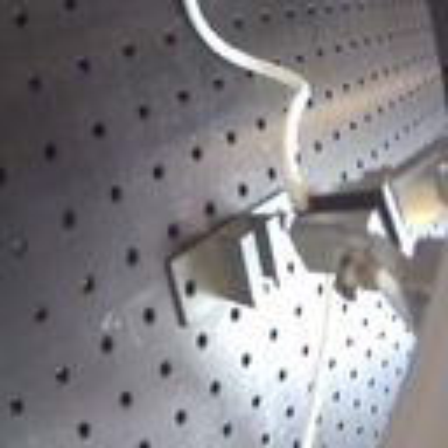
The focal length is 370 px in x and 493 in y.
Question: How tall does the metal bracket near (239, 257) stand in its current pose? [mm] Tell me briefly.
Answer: The metal bracket near (239, 257) stands 29 millimetres high.

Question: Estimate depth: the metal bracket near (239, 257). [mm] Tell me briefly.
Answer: The depth of the metal bracket near (239, 257) is 187 millimetres.

